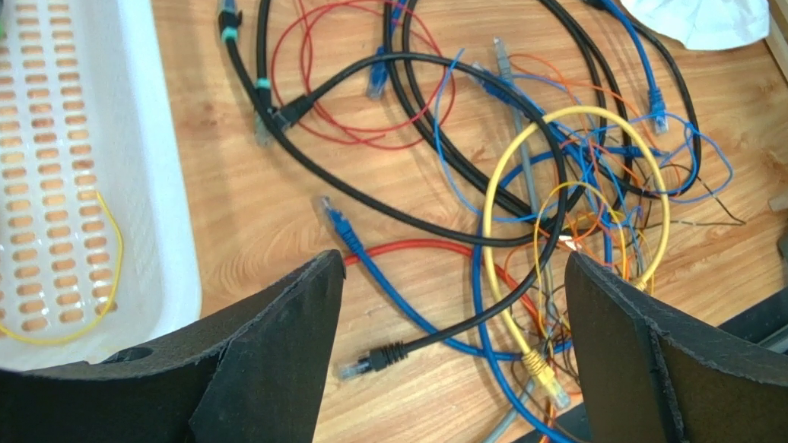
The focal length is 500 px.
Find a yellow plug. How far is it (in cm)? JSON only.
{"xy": [542, 373], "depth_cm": 33.6}
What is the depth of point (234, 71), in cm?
33.8
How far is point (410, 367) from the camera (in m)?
0.327
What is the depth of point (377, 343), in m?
0.324
